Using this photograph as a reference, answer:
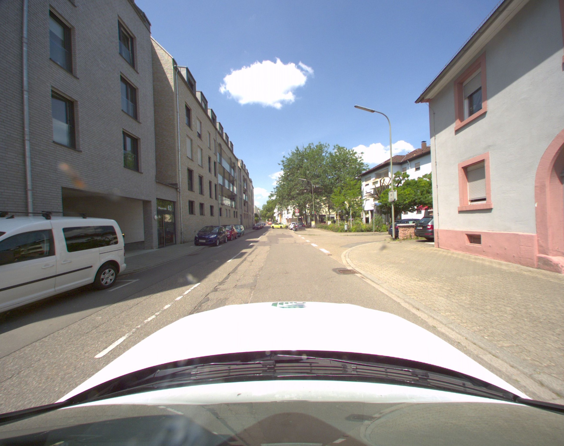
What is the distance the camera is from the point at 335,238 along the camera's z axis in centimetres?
1836

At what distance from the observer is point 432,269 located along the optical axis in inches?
232

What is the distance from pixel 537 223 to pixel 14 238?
11939 mm

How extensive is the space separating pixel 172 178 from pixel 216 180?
1122cm

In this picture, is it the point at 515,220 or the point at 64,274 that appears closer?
the point at 64,274

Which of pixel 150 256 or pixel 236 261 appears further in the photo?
pixel 150 256

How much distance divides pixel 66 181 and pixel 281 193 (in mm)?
35401

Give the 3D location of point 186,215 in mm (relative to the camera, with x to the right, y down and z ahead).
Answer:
(-8515, -528, 18075)

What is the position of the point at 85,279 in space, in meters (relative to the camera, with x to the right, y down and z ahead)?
(-4.65, 1.32, 4.89)

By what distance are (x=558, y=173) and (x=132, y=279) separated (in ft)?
37.3

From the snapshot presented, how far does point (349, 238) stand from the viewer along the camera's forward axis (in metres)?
17.5

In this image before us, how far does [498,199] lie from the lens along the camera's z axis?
6.34 m

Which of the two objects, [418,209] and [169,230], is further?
[418,209]

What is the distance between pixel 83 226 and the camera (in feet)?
16.1

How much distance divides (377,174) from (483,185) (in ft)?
105

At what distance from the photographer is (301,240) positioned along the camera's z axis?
56.2 feet

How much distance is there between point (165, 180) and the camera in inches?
652

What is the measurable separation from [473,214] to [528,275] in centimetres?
313

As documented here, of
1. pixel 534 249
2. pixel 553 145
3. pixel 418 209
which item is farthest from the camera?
pixel 418 209

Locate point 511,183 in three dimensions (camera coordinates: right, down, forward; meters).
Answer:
(6.29, -1.06, 5.90)

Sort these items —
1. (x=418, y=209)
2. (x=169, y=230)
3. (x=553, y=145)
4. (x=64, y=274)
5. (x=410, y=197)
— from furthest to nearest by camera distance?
(x=418, y=209)
(x=410, y=197)
(x=169, y=230)
(x=553, y=145)
(x=64, y=274)

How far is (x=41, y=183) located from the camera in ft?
23.1

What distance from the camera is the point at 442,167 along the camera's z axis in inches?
350
